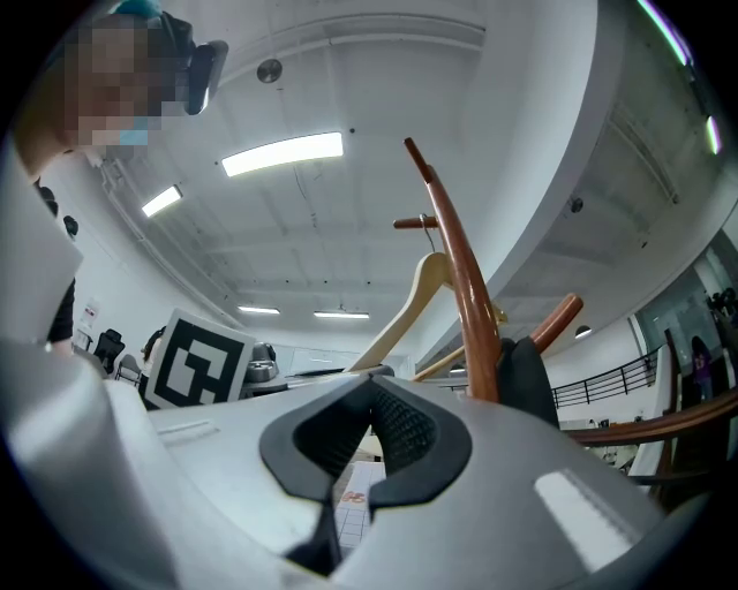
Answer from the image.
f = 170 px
The dark garment at (x=525, y=382) is at a depth of 0.09 meters.
Measured from the camera, the spot at (x=371, y=233) is 2.87 meters away.
Comparing the rack at (x=461, y=287) with the spot at (x=400, y=252), the nearer to the camera is the rack at (x=461, y=287).
From the viewpoint of this photo, the spot at (x=231, y=378) is 0.07 meters away.
The distance from the camera to the spot at (x=419, y=248) is 3.03 meters.
Measured from the camera, the spot at (x=403, y=399) is 0.07 meters away.
